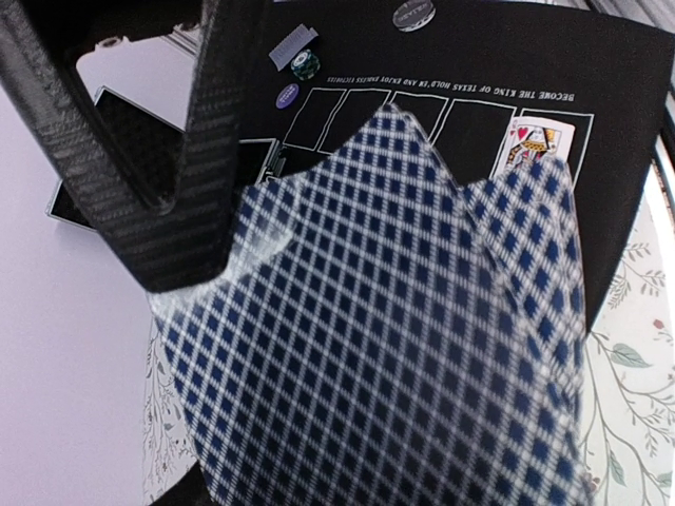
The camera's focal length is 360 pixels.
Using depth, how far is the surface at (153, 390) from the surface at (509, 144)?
24.1 inches
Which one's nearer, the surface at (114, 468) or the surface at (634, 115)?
the surface at (634, 115)
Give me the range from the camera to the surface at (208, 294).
2.6 inches
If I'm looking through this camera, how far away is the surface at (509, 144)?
10.8 inches
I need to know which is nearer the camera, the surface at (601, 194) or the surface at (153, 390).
the surface at (601, 194)
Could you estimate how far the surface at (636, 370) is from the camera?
6.9 inches
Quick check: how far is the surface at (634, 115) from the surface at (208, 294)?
12.2 inches
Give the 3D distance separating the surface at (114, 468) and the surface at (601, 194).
29.1 inches
